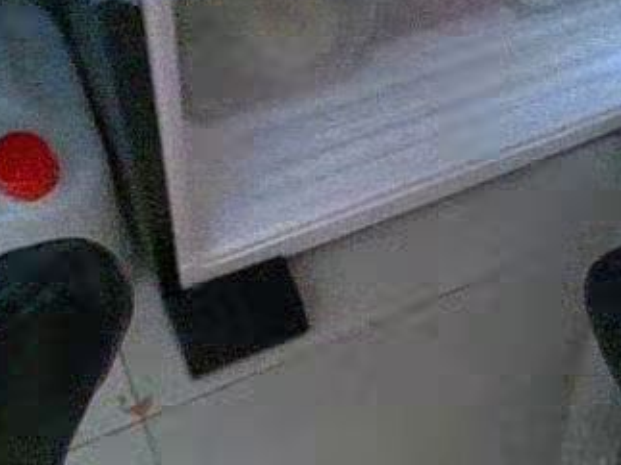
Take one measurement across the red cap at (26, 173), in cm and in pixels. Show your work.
Physical size ≈ 4.8 cm
Endpoints: (6, 132), (40, 199)
Size in the image = √((40 - 6)² + (199 - 132)²) = 75 px
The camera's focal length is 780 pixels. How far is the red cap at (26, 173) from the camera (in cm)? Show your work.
Distance = focal length · physical size / size in the image = 780 · 4.8 / 75 = 49.9 cm
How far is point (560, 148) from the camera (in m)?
0.710
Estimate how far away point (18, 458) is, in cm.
7.5
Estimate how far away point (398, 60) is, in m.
0.651
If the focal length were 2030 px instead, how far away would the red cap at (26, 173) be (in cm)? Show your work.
Distance = focal length · physical size / size in the image = 2030 · 4.8 / 75 = 129.9 cm
